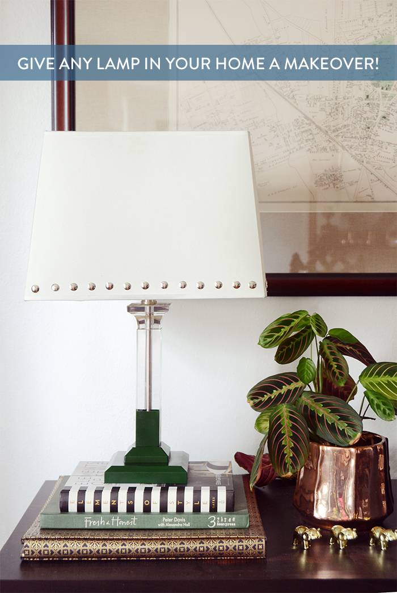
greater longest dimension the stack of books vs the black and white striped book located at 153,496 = stack of books
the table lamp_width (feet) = 1.0
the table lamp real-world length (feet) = 1.5
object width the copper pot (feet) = 0.5
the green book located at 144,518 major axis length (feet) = 0.9
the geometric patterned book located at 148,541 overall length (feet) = 1.1
